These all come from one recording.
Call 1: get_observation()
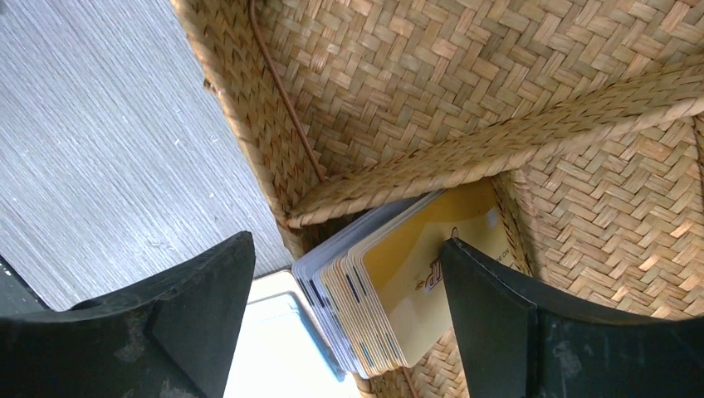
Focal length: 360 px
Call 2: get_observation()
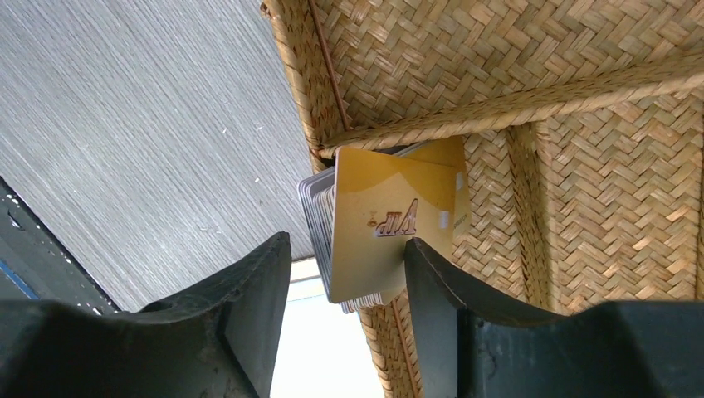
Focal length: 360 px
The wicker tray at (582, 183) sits 130 mm from the gripper's fingertips.
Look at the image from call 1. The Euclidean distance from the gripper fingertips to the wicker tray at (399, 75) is 82 mm.
